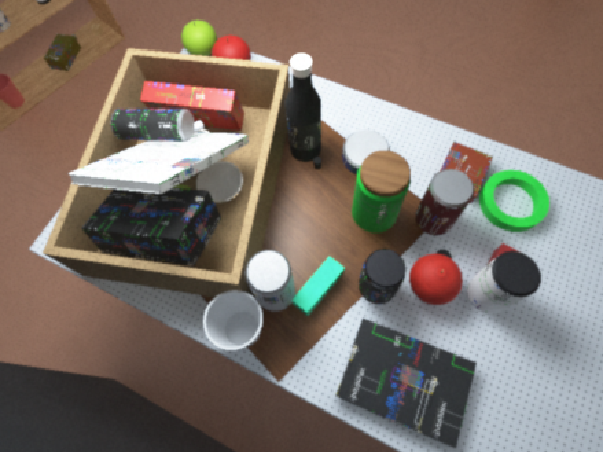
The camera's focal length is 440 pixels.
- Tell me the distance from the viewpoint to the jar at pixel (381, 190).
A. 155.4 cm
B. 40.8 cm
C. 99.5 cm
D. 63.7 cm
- D
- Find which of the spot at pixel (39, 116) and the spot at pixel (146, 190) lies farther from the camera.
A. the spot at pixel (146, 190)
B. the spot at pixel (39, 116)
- B
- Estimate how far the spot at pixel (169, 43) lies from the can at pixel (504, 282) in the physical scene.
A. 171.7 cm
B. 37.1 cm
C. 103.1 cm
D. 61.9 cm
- A
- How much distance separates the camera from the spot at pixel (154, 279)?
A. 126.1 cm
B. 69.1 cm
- B
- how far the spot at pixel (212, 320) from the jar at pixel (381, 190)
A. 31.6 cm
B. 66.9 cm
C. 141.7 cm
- A
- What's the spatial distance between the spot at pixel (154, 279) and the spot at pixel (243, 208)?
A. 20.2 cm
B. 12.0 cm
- A
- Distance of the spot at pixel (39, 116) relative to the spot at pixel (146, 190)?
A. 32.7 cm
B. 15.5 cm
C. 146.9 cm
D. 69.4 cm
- C
